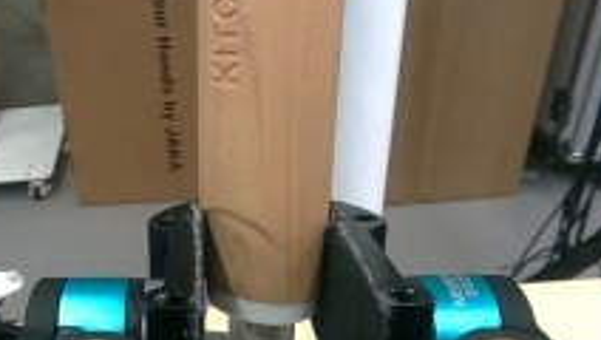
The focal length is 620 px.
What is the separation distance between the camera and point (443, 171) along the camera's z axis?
6.564 feet

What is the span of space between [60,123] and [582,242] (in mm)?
1826

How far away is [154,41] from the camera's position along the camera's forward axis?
1766 mm

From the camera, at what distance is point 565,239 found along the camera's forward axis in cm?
129.3

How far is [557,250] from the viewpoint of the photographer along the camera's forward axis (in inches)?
52.11

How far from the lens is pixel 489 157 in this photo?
2.013m

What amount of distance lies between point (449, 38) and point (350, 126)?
1678 millimetres

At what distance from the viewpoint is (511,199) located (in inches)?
81.02

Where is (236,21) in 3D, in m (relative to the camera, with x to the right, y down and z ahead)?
(-0.010, -0.022, 0.094)

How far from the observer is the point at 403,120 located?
6.218ft

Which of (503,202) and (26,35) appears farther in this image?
(26,35)

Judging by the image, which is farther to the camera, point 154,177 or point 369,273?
point 154,177

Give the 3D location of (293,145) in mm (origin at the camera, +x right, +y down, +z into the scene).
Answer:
(-1, -4, 98)

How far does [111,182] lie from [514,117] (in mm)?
1243

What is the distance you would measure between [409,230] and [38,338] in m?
1.845

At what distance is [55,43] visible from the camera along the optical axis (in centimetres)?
171.4

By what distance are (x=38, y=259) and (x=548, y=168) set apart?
165.7 cm

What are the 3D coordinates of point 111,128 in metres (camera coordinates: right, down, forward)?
(-0.581, -0.128, 1.853)

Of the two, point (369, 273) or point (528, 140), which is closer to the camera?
point (369, 273)

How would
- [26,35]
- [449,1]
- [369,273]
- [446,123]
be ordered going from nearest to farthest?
[369,273] < [449,1] < [446,123] < [26,35]

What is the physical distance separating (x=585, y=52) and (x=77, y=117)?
1.514 m

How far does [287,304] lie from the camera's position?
0.349ft

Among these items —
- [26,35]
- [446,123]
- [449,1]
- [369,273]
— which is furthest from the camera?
[26,35]
